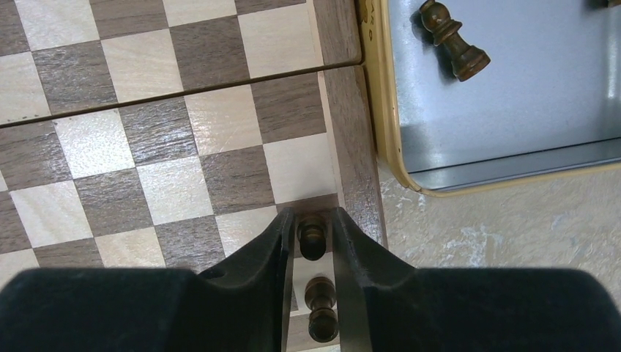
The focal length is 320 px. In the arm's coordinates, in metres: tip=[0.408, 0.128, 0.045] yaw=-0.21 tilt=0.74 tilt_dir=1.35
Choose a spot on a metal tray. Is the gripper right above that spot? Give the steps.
Metal tray: at (524, 121)
Spot straight below the gripper: (313, 210)
Gap right in the picture ≈ 0.117 m
Gap up in the picture ≈ 0.044 m
Picture right, in the arm's axes = (cos(yaw), sin(yaw)) = (cos(-0.21), sin(-0.21)) = (0.978, -0.208)
Picture up, in the arm's axes = (-sin(yaw), cos(yaw)) = (0.208, 0.978)
Move = gap right · picture right + gap up · picture up = 0.117 · (0.978, -0.208) + 0.044 · (0.208, 0.978) = (0.124, 0.019) m
New position = tip + move = (0.408, 0.128) + (0.124, 0.019) = (0.532, 0.147) m
Length of the move = √(0.124² + 0.019²) = 0.125 m
Lined up (within 0.02 m)? 0.125 ≥ 0.02, so no
